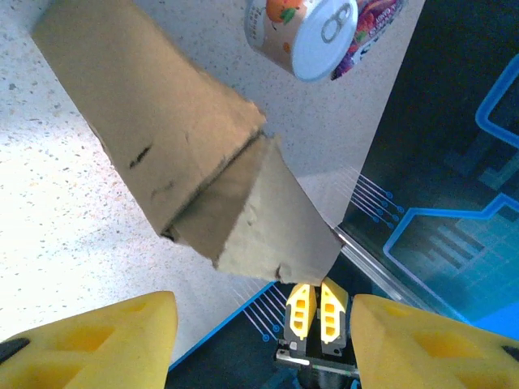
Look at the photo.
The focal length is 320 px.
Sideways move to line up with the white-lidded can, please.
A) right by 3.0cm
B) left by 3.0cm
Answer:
A
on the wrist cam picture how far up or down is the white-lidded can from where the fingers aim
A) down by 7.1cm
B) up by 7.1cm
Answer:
B
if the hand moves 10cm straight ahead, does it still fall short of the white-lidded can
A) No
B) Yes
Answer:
B
